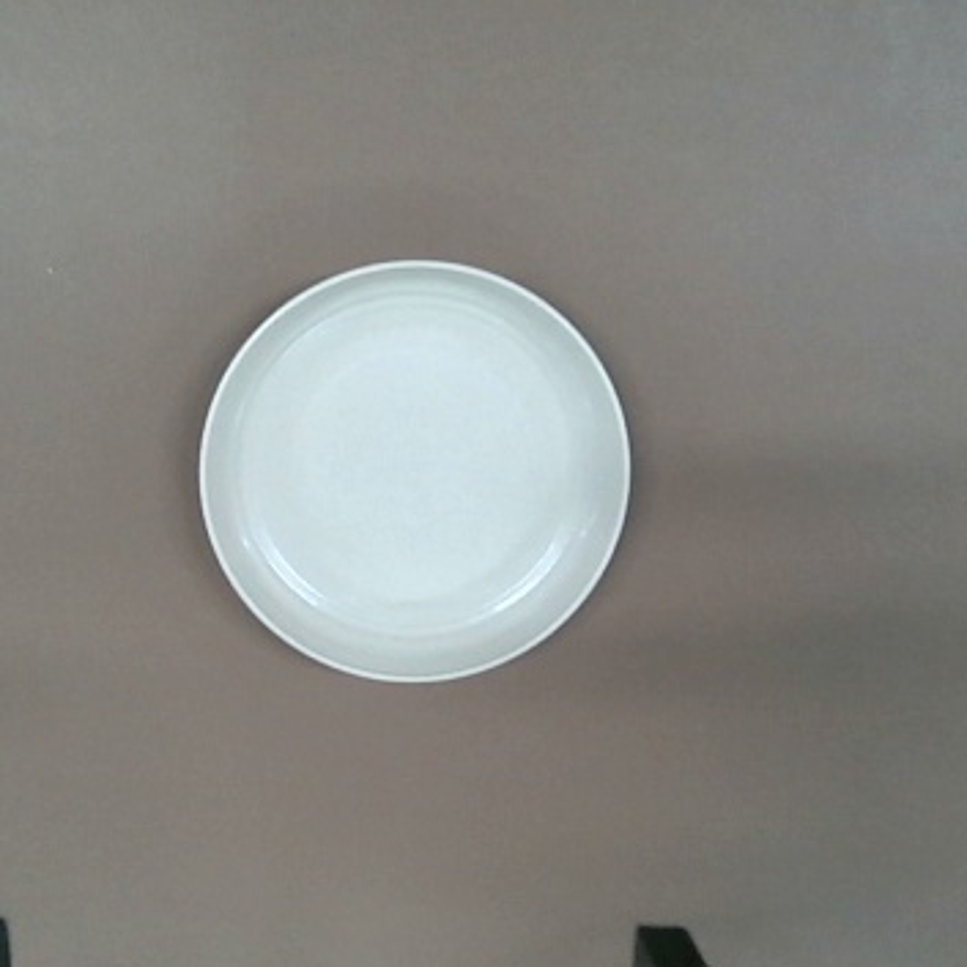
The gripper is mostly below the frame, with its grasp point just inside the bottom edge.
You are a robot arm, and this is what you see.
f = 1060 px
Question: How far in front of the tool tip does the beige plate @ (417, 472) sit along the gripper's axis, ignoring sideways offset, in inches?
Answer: 13.9 inches.

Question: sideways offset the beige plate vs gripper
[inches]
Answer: Right: 0.9 inches.

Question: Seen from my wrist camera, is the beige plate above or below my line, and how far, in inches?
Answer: Up: 2.5 inches.

